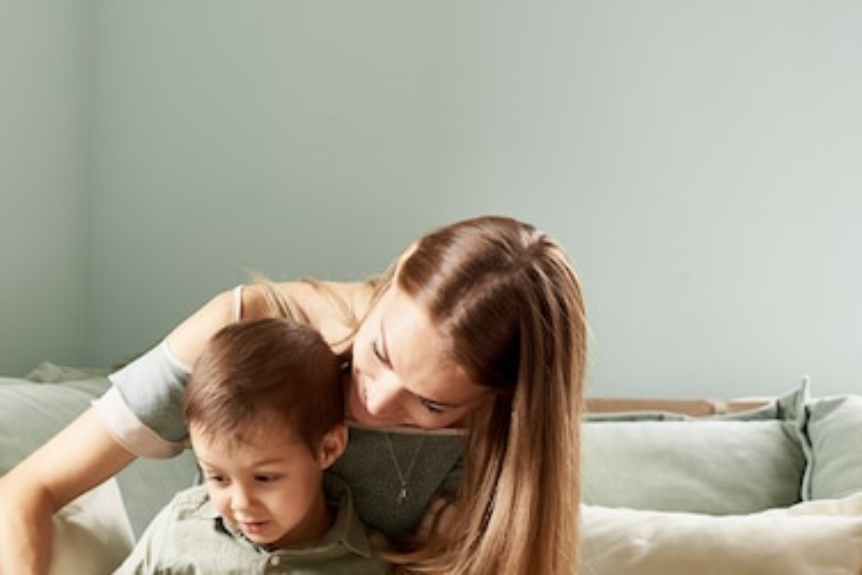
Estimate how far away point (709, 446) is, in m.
2.39
